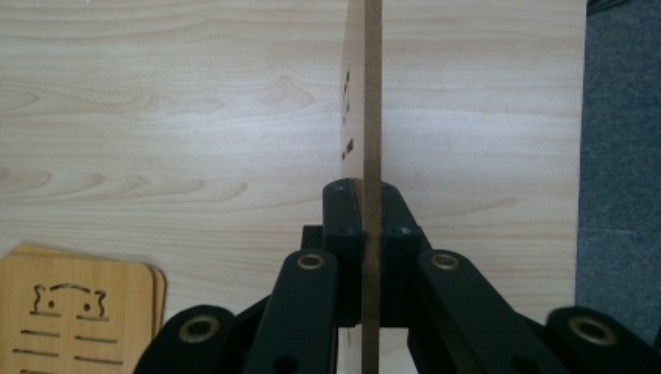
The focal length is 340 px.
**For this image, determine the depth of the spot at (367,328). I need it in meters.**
approx. 0.076 meters

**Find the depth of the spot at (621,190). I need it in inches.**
approx. 30.1 inches

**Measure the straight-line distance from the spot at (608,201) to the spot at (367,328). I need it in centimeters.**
approx. 93.9 centimeters

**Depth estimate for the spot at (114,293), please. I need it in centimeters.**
approx. 24.6 centimeters

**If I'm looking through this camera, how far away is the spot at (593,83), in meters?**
approx. 0.778 meters

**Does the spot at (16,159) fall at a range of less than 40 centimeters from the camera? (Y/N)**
Y

